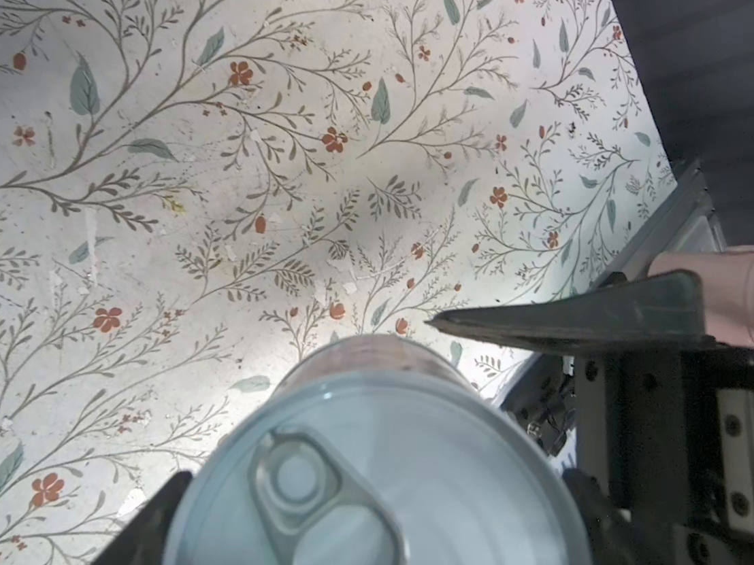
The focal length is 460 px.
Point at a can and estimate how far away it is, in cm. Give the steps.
Position in the image: (375, 515)
Opposite edges: (188, 489), (565, 489)
Size in the image = 565 - 188 = 377 px
Real size ≈ 6.4 cm
Distance = focal length × real size / size in the image = 460 × 6.4 / 377 = 7.8 cm
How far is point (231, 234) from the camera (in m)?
0.30
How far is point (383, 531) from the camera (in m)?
0.08
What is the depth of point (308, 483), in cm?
7.8
